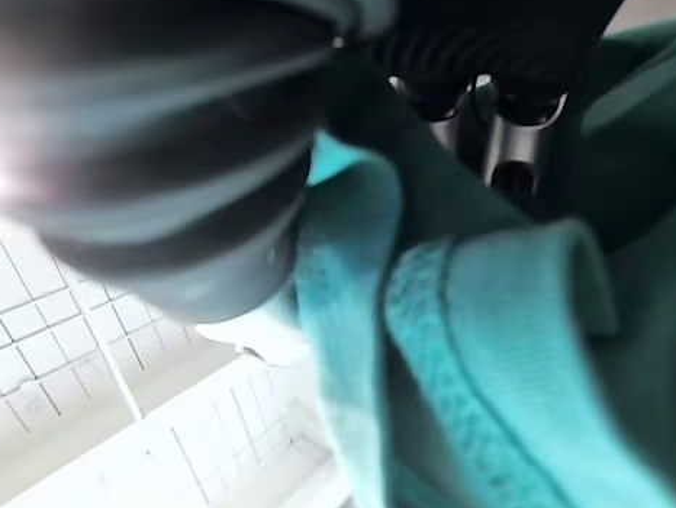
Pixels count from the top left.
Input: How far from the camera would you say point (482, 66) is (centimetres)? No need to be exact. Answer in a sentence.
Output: The distance from the camera to point (482, 66) comes out to 8 centimetres.
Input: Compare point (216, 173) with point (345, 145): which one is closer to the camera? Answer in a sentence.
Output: Of the two, point (216, 173) and point (345, 145), the one nearest the camera is point (216, 173).
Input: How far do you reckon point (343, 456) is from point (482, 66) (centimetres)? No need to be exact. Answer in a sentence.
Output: In the real scene, point (343, 456) and point (482, 66) are separated by 7 centimetres, point to point.
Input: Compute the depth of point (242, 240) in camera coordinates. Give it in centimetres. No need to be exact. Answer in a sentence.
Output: In this image, the depth of point (242, 240) is roughly 6 centimetres.
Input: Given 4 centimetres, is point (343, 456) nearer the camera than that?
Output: No
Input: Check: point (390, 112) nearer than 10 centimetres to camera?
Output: Yes
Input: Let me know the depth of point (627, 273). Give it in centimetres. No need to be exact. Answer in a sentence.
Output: The camera is separated from point (627, 273) by 6 centimetres.
